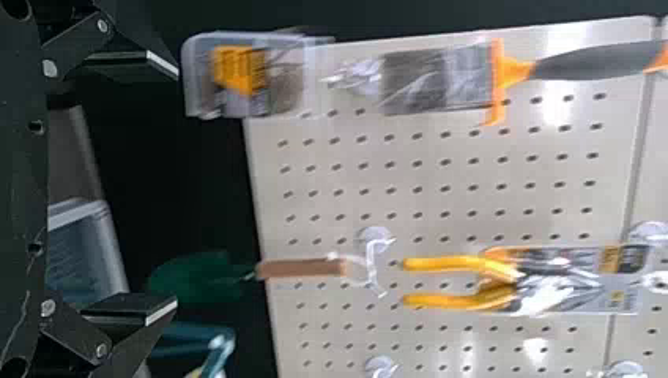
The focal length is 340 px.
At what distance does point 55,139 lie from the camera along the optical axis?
0.454 meters

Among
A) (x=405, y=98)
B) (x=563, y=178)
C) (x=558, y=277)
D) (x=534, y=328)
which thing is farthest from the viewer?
(x=534, y=328)

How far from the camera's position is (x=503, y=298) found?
301mm

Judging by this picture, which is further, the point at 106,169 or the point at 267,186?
the point at 106,169

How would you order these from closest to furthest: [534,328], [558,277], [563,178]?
[558,277] → [563,178] → [534,328]

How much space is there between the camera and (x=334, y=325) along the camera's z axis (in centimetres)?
43.1

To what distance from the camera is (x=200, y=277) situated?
359 mm

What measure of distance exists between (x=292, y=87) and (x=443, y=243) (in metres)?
0.240

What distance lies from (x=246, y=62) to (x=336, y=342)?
350 mm

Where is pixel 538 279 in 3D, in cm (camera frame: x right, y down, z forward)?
(18.6, 8.4, 30.8)

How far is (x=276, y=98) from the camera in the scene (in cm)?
28.2

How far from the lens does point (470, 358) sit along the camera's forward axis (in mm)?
418

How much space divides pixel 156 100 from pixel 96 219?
0.197 metres

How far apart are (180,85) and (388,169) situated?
290 millimetres

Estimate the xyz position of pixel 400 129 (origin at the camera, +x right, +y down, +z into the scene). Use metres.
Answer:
(0.071, -0.062, 0.363)

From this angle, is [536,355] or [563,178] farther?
[536,355]

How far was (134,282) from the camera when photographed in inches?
20.58

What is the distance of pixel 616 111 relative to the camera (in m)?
0.331

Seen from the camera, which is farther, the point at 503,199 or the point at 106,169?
the point at 106,169

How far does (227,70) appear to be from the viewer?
0.272 meters

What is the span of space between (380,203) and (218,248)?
0.246 meters

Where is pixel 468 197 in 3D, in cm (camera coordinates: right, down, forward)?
(14.6, 1.1, 37.1)

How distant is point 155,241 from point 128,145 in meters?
0.144
